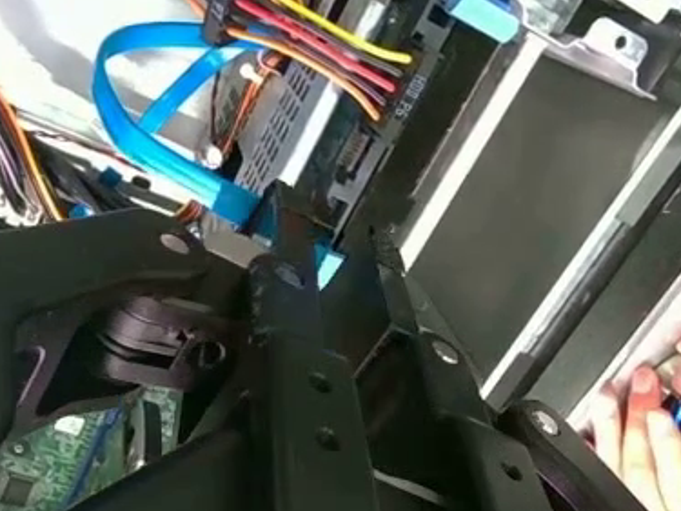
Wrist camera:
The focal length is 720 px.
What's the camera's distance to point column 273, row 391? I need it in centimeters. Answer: Approximately 8.7 centimeters
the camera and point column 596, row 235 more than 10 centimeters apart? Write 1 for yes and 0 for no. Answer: 1
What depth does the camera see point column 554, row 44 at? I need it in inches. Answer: Approximately 7.4 inches
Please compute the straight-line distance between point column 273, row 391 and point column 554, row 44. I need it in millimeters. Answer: Approximately 136 millimeters
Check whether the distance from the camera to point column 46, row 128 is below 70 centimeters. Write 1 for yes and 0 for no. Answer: 1
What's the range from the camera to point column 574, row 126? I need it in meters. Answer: Approximately 0.249 meters
